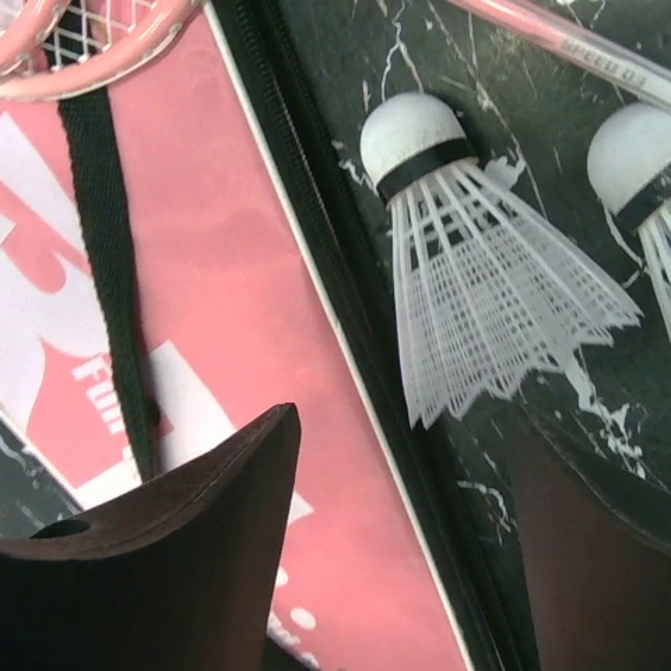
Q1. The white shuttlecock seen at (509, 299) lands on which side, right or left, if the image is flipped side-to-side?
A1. left

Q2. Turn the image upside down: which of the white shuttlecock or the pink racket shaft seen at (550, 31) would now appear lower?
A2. the pink racket shaft

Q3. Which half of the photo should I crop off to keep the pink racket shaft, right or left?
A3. left

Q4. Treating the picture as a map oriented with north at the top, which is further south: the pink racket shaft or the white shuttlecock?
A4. the white shuttlecock

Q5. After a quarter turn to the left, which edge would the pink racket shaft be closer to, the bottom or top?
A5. top

